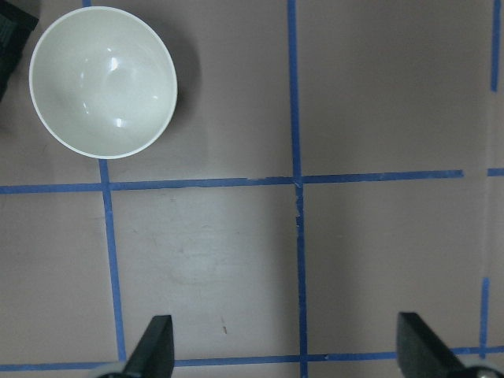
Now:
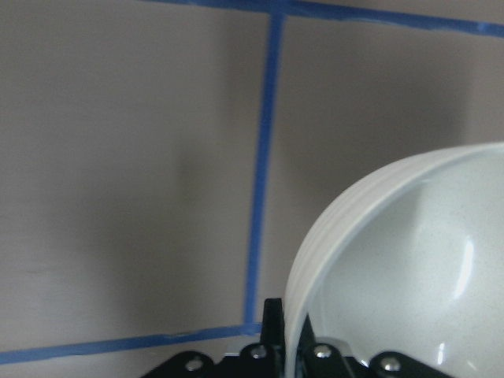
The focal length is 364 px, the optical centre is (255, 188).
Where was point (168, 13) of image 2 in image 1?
out of view
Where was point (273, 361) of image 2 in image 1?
on the gripper
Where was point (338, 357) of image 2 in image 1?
on the gripper
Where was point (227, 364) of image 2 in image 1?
on the gripper
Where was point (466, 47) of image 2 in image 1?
out of view
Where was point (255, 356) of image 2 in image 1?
on the gripper
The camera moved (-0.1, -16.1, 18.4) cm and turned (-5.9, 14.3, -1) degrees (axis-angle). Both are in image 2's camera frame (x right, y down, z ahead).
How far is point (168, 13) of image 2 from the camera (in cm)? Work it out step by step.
In image 1: out of view, so can't triangulate
Depth by eye ≈ 21.7 cm
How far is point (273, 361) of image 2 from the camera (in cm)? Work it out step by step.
In image 1: it moves with the camera, so can't triangulate
Depth by eye ≈ 10.9 cm
